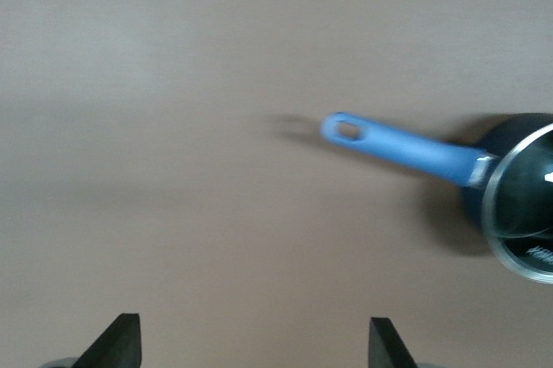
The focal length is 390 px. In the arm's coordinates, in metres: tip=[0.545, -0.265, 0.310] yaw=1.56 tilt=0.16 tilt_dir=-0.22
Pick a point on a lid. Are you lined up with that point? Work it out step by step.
Lid: pixel (540, 207)
Where the gripper would land: (279, 181)
Gap right in the picture: about 0.268 m
Gap up in the picture: about -0.013 m
Picture right, in the arm's axes = (cos(yaw), sin(yaw)) = (cos(1.56), sin(1.56)) = (0.011, 1.000)
Picture up, in the arm's axes = (-sin(yaw), cos(yaw)) = (-1.000, 0.011)
Move = gap right * picture right + gap up * picture up = 0.268 * (0.011, 1.000) + (-0.013) * (-1.000, 0.011) = (0.016, 0.268) m
Goal = tip + move = (0.545, -0.265) + (0.016, 0.268) = (0.561, 0.003) m
Distance to move = sqrt(0.016^2 + 0.268^2) = 0.268 m
Lined up (within 0.02 m)? 0.268 >= 0.02, so no
